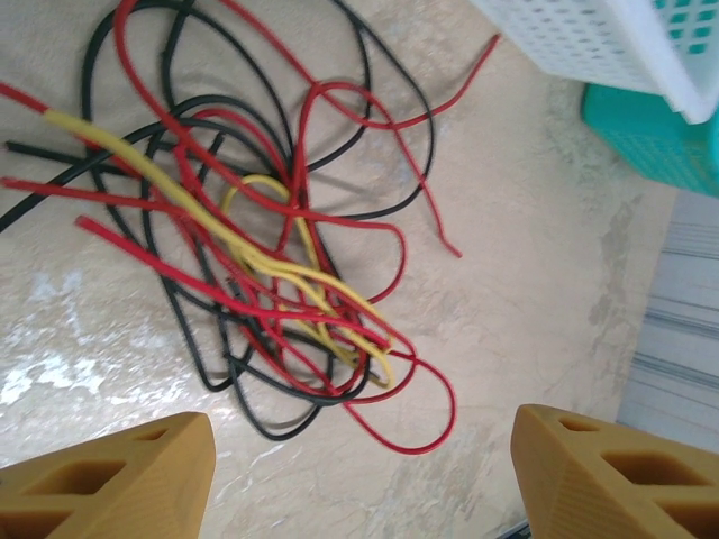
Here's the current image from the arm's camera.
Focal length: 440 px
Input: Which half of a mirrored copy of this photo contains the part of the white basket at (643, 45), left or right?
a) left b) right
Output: a)
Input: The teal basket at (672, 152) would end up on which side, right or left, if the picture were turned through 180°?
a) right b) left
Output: b)
